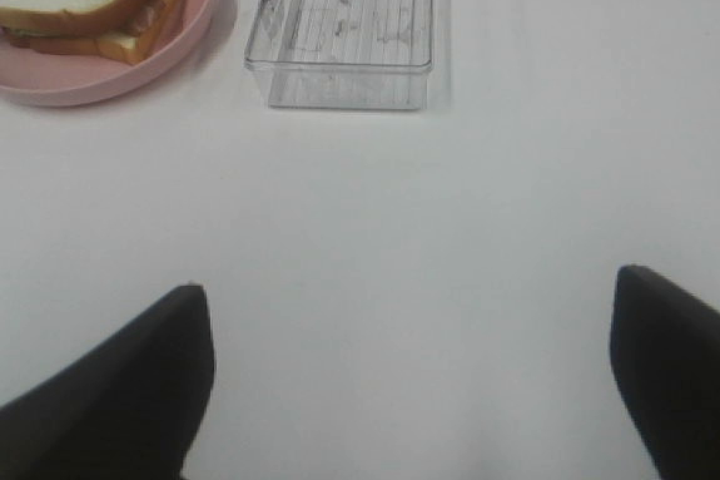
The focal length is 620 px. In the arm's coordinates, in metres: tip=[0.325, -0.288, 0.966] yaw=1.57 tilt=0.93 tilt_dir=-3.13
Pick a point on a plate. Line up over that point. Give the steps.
Plate: pixel (119, 67)
Going straight down, the gripper lands at: (396, 471)
Gap right in the picture ≈ -0.215 m
Gap up in the picture ≈ 0.289 m
Picture right, in the arm's axes = (cos(yaw), sin(yaw)) = (cos(1.57), sin(1.57)) = (0.001, 1.000)
Picture up, in the arm's axes = (-sin(yaw), cos(yaw)) = (-1.000, 0.001)
Move = gap right × picture right + gap up × picture up = -0.215 × (0.001, 1.000) + 0.289 × (-1.000, 0.001) = (-0.289, -0.215) m
New position = tip + move = (0.325, -0.288) + (-0.289, -0.215) = (0.036, -0.503) m
Distance to move = √((-0.289)² + (-0.215)²) = 0.360 m
Lined up to begin with (within 0.02 m)? 0.360 ≥ 0.02, so no
